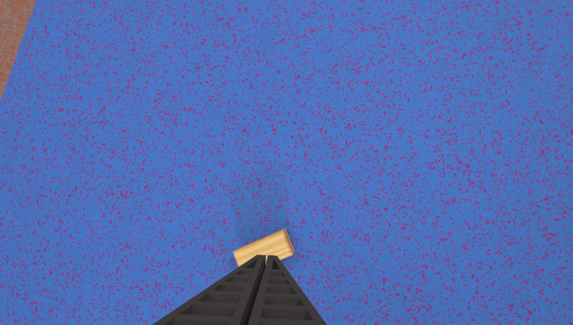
### Compared with the surface at <411, 224>, is the surface at <9, 53> closer to the camera?
Nope.

### What's the range from the camera to the surface at <371, 32>? A rough figure will do. Spell it out.
Twelve inches.

### Give me the range from the camera to the surface at <341, 133>. A rough figure will do. Spell it out.
Twelve inches.

### Along the viewing direction, how far away is the block @ <266, 247>? A rough figure will do. Spell it out.
Eleven inches.

